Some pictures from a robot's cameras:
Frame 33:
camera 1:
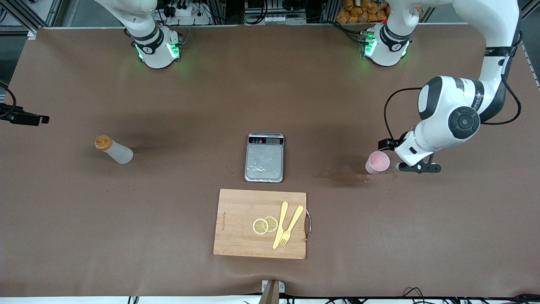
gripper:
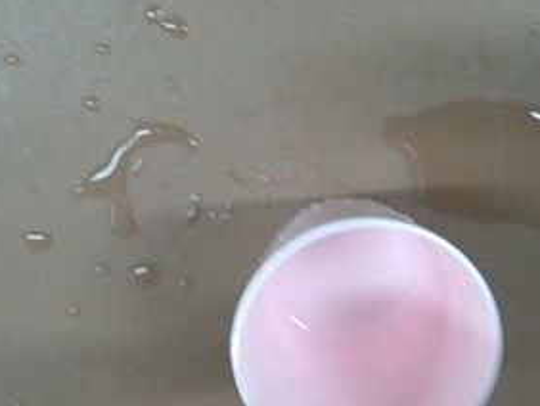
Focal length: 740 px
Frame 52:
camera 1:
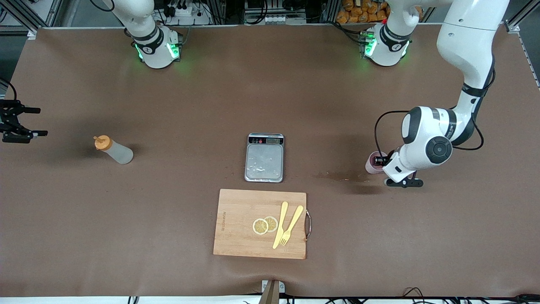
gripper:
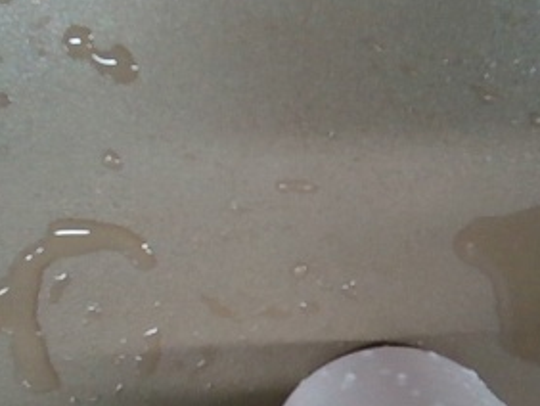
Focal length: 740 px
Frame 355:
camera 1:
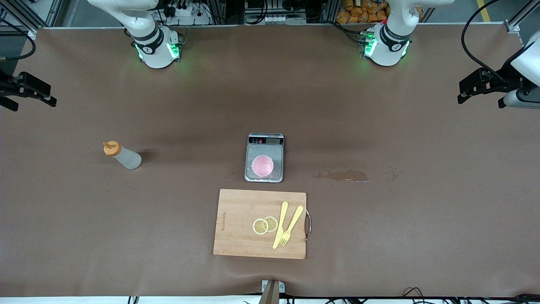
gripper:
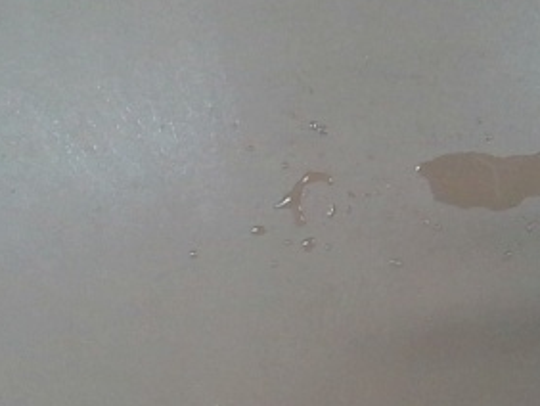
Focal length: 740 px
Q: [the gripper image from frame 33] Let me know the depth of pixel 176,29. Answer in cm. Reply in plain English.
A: Depth: 27.3 cm.
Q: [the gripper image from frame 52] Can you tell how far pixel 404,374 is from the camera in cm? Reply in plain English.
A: The camera is 15.5 cm from pixel 404,374.
